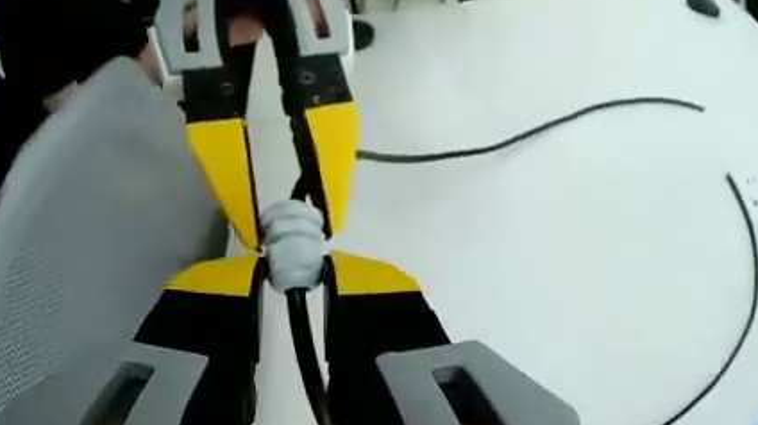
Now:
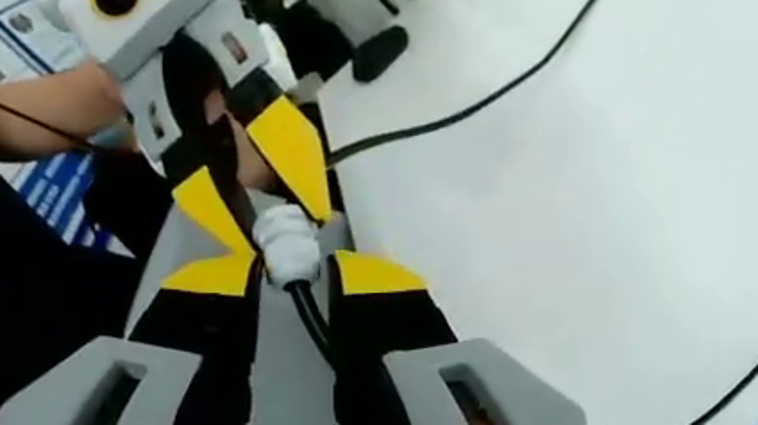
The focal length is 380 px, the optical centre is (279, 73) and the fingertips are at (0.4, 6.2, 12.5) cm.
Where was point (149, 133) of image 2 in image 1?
[177, 35]
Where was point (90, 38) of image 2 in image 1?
out of view
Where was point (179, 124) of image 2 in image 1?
[220, 50]
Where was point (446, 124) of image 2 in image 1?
[388, 160]
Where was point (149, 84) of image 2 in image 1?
out of view
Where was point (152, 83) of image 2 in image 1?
out of view
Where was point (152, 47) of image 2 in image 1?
out of view
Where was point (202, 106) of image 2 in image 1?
[228, 24]
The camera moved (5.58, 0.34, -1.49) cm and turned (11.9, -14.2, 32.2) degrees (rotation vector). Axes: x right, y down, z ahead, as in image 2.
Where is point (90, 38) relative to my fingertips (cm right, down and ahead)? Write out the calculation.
Match in image 1: out of view, so can't triangulate
Estimated depth ≈ 15.9 cm
Right of the camera ≈ -8.7 cm
Down from the camera ≈ -1.6 cm
From the fingertips = (right, down, depth) - fingertips = (-8.7, -1.6, 15.9) - (0.4, 6.2, 12.5) = (-9.1, -7.8, 3.4) cm
Between the fingers? no
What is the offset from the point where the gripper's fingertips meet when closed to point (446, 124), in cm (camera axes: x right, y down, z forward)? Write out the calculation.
Match in image 1: (388, 160)
Lens distortion: too large to triangulate
Estimated depth ≈ 33.8 cm
Right of the camera ≈ 16.0 cm
Down from the camera ≈ 4.9 cm
From the fingertips = (right, down, depth) - fingertips = (16.0, 4.9, 33.8) - (0.4, 6.2, 12.5) = (15.6, -1.3, 21.3) cm
Between the fingers? no
